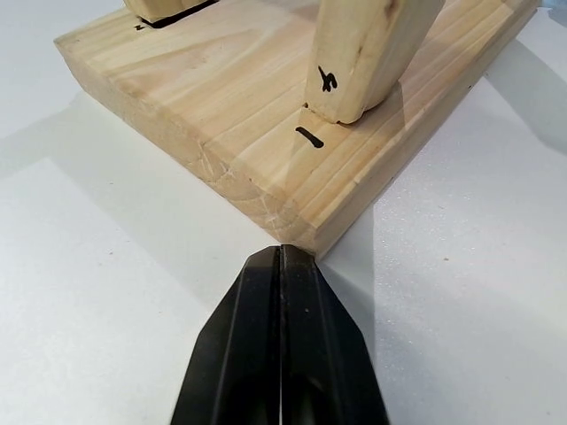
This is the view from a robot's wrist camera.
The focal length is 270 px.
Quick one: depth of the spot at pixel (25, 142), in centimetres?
12.4 centimetres

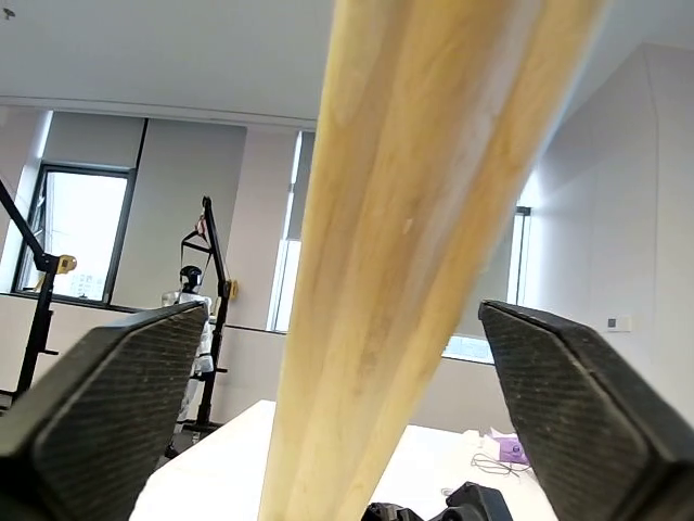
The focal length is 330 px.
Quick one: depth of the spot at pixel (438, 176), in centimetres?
7.2 centimetres

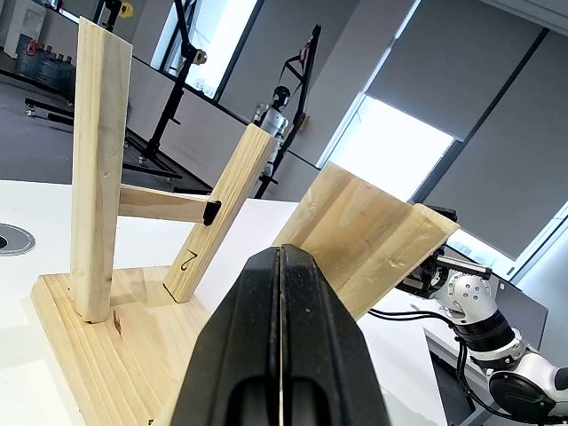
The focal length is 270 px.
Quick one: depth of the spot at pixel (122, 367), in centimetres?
21.2 centimetres

